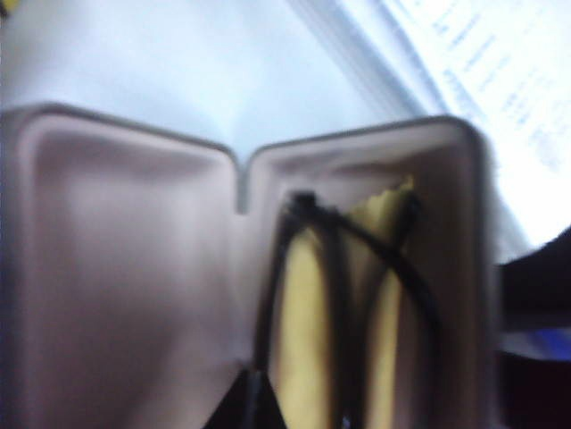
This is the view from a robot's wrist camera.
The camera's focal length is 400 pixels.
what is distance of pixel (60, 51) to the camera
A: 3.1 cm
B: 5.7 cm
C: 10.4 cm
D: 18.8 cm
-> C: 10.4 cm
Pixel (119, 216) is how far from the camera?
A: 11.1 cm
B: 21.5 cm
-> A: 11.1 cm
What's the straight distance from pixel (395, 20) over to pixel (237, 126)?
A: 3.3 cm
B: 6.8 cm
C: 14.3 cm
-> B: 6.8 cm
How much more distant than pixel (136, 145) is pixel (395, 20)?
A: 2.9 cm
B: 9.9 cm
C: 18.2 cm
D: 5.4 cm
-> A: 2.9 cm
